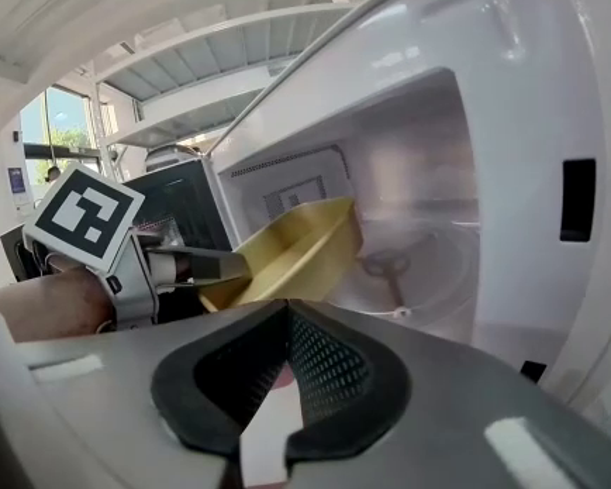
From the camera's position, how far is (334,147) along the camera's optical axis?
0.375 meters

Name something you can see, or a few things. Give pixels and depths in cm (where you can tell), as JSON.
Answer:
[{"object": "glass turntable", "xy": [406, 269]}, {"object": "container", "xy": [294, 250], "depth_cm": 26.6}]

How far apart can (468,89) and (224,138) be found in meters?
0.211

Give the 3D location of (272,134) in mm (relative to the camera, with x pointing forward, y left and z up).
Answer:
(127, 22, 72)

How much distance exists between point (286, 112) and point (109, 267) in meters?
0.147

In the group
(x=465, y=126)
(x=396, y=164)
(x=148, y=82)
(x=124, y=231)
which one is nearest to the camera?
(x=124, y=231)

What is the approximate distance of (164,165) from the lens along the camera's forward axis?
1.023m

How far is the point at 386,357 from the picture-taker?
70 millimetres

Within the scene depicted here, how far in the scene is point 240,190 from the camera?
284 mm

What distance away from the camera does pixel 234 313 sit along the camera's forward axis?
0.311 feet

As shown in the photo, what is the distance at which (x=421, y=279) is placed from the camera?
23.1 cm

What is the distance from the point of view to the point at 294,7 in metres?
0.754

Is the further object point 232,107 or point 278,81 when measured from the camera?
point 232,107

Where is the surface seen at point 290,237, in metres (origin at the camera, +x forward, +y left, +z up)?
(0.272, 0.019, 0.009)

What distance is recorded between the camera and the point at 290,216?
0.268m

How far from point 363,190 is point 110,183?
0.406 meters

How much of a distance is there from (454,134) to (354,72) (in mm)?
282

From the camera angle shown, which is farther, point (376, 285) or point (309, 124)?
point (376, 285)
